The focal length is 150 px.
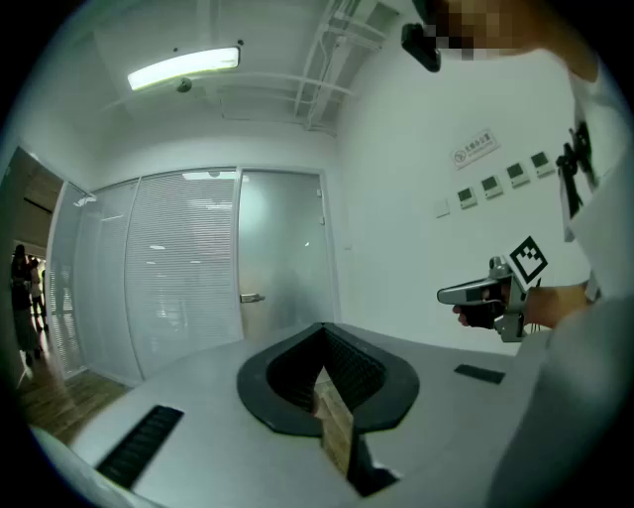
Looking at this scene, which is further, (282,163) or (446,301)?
(282,163)

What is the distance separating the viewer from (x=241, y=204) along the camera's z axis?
4.274ft

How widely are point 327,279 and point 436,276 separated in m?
0.957

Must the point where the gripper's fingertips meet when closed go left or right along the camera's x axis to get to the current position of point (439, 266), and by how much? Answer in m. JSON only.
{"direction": "right", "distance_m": 0.657}

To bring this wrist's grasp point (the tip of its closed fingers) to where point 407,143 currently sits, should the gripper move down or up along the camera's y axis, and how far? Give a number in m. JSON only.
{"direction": "up", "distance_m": 0.804}

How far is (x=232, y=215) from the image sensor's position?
48.64 inches

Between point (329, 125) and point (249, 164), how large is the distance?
127.8cm

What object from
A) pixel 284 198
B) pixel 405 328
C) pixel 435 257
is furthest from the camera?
pixel 284 198

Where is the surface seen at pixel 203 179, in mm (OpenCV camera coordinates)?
(-1117, -718, 1180)

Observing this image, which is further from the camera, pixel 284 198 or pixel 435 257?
pixel 284 198

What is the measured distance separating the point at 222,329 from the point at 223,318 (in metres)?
0.101

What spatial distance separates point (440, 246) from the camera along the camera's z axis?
0.681 meters

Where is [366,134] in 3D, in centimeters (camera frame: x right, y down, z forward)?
(47.0, -113.7, 119.3)

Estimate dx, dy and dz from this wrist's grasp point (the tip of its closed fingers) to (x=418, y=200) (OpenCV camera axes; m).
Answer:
(0.619, -0.371, 0.692)

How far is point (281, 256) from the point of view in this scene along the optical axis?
4.467 feet

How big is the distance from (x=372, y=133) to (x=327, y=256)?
1.251 metres

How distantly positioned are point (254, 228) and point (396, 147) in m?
1.361

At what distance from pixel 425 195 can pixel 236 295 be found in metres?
1.557

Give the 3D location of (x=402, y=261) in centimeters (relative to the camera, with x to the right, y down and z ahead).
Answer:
(57.7, 6.3, 93.3)

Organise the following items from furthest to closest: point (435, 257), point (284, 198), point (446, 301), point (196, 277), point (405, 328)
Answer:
1. point (284, 198)
2. point (196, 277)
3. point (405, 328)
4. point (435, 257)
5. point (446, 301)

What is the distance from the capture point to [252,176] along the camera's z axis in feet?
4.493

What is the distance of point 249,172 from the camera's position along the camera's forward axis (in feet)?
4.475

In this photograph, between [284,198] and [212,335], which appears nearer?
[212,335]

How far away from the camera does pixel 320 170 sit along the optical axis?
159.0 centimetres

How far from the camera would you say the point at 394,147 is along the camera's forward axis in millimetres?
919

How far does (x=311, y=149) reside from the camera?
1603 millimetres

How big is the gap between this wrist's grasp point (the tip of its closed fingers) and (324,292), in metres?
1.372
